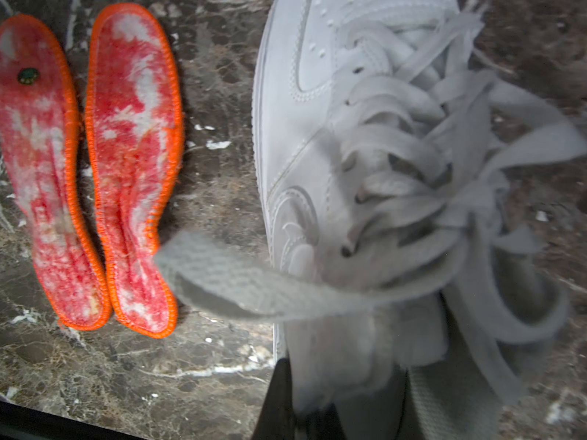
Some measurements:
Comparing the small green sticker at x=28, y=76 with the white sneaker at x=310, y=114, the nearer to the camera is the white sneaker.
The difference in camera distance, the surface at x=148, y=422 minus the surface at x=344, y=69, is 3.7 inches.
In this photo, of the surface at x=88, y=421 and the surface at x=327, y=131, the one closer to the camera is the surface at x=327, y=131.
